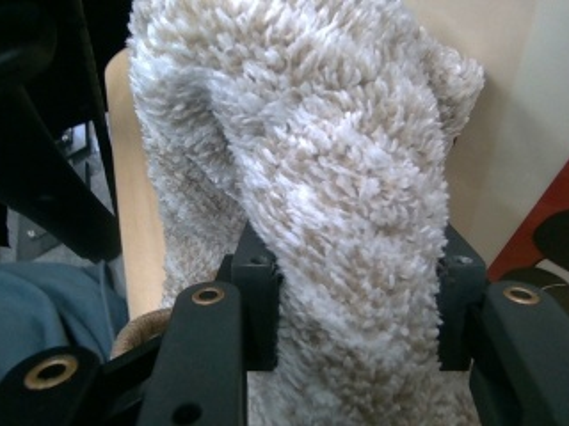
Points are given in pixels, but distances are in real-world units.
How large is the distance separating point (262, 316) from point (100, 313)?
22.6cm

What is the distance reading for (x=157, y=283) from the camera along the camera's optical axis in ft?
0.863

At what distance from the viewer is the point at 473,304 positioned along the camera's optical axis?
0.249 feet

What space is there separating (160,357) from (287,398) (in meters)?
0.036

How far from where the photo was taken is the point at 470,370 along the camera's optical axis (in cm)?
8.0

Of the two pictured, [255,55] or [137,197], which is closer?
[255,55]

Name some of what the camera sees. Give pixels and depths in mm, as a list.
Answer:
- cloth [326, 178]: 74 mm

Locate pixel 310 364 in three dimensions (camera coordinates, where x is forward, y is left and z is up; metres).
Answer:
(0.078, -0.005, -0.031)

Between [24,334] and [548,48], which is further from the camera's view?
[24,334]

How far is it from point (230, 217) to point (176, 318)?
0.054 m

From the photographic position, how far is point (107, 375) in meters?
0.066

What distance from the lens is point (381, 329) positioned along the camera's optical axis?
74mm

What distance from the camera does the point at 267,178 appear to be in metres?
0.079

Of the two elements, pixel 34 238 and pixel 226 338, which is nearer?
pixel 226 338

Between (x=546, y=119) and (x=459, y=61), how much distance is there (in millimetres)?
33

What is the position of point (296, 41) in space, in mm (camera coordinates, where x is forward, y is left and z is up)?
(74, -2, 33)

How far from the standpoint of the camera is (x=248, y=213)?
0.277 ft

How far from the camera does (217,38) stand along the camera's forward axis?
3.00 inches
